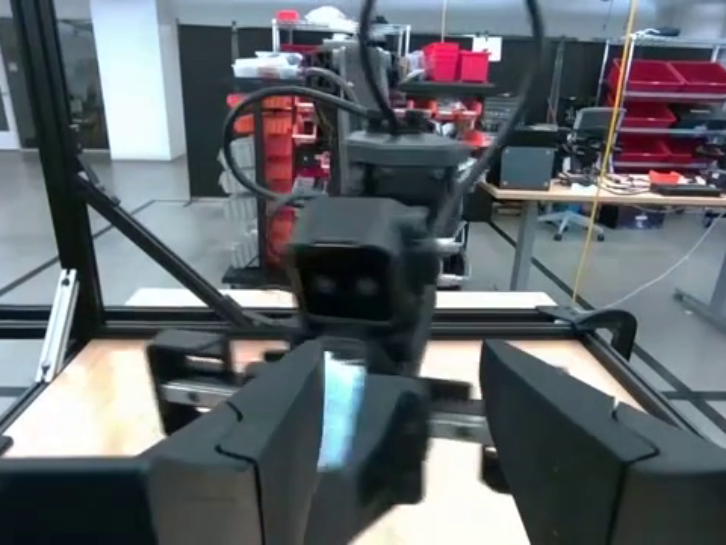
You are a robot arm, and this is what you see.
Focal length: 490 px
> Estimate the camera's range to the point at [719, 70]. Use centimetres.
457.6 centimetres
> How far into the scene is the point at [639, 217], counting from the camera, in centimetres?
471.2 centimetres
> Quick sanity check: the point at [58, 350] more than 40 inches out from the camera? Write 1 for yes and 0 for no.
0
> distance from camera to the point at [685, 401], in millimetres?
2078 millimetres
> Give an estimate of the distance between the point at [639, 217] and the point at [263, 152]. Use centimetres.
380.1 centimetres
